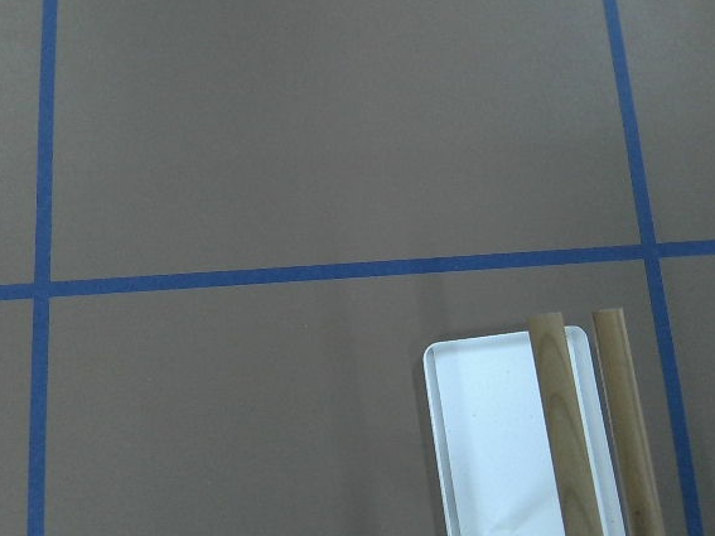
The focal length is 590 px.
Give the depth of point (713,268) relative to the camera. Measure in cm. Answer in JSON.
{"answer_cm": 39.2}
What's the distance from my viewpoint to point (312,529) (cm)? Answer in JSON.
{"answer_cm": 35.3}
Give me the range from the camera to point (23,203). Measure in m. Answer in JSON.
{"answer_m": 0.387}
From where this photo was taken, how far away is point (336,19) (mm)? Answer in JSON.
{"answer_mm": 420}
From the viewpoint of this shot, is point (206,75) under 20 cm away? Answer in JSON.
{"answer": false}
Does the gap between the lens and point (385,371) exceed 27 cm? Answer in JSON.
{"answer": true}
